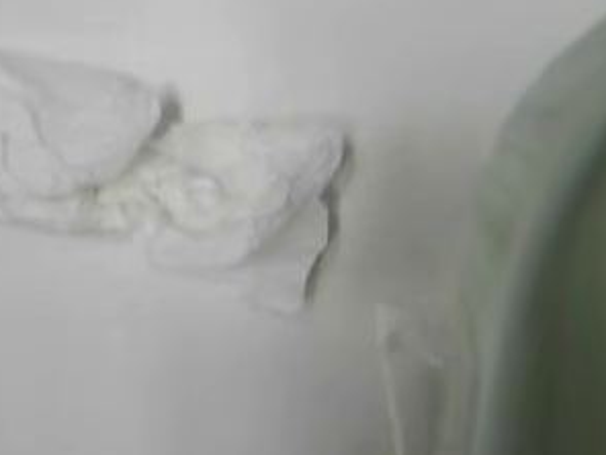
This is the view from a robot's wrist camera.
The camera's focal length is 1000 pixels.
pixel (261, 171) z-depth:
22 cm
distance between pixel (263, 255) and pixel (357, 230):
3 cm
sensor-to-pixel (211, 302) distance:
24 cm
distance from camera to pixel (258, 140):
22 cm
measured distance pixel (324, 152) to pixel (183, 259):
4 cm
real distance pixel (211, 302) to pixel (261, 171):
4 cm
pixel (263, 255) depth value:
22 cm
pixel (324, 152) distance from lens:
22 cm
